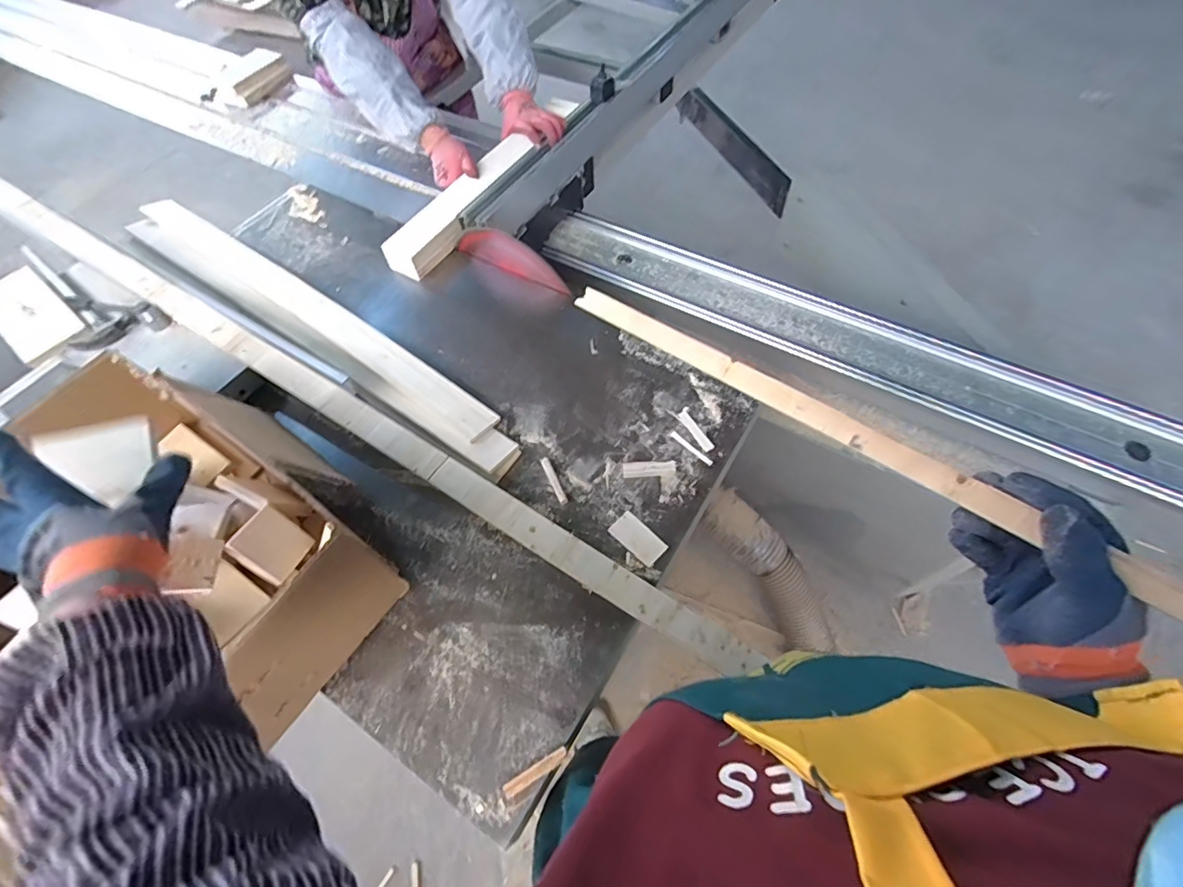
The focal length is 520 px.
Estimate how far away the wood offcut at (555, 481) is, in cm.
69.0
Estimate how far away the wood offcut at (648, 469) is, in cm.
69.9
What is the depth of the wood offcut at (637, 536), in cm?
65.0
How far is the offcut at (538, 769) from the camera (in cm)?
53.5
